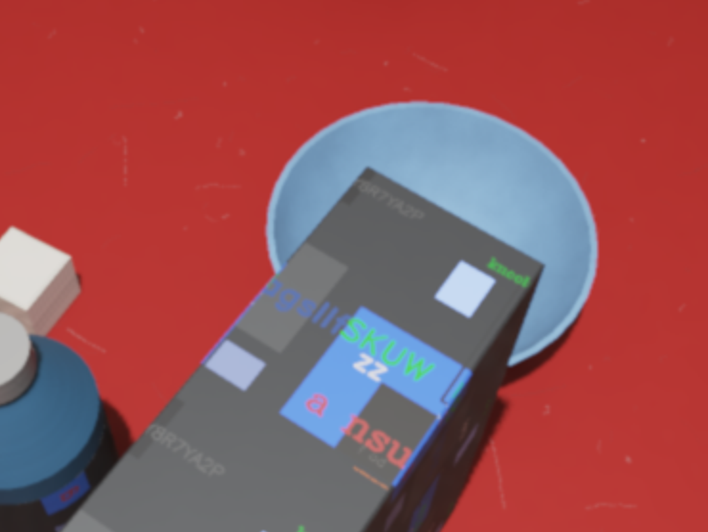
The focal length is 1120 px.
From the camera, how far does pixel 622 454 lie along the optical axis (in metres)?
0.537

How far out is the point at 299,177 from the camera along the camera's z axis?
56.5 centimetres

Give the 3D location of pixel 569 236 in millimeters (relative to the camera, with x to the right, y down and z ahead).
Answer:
(108, -15, 562)

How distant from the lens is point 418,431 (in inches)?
12.02

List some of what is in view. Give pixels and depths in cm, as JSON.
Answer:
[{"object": "cube", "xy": [25, 282], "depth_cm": 53.0}, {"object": "bottle", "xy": [16, 431], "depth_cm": 39.4}, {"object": "box", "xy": [293, 477], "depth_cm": 29.6}]

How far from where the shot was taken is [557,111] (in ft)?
2.142

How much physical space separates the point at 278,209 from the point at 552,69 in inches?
8.58

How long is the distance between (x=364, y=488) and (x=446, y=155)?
1.074ft

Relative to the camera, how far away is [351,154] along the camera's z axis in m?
0.586

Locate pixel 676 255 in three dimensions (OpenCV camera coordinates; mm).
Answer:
(174, -6, 602)

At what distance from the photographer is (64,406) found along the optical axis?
40.5 cm

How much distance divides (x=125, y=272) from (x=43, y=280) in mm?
54

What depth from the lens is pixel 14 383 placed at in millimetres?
379

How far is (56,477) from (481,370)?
172 mm

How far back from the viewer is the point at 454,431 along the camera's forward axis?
0.353 m
